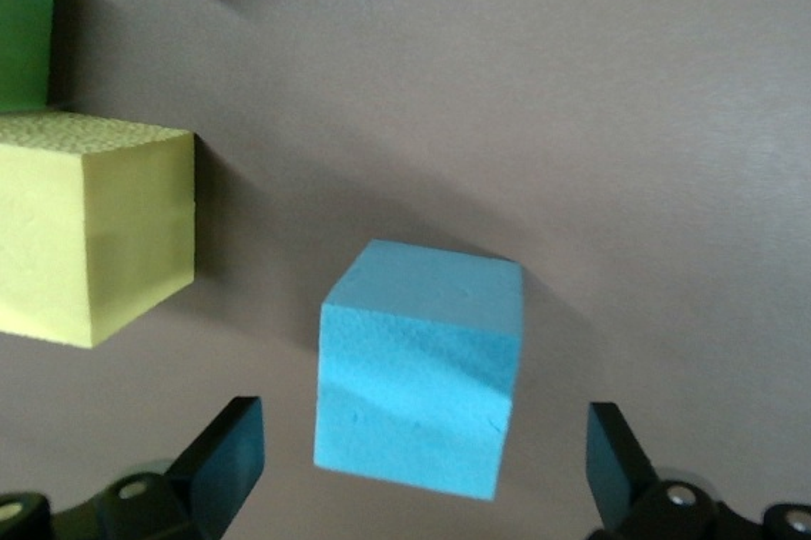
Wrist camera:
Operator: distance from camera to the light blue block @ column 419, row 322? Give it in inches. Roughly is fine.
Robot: about 6 in
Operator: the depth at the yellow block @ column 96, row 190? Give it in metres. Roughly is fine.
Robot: about 0.17 m
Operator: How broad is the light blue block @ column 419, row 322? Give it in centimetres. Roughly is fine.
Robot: about 6 cm
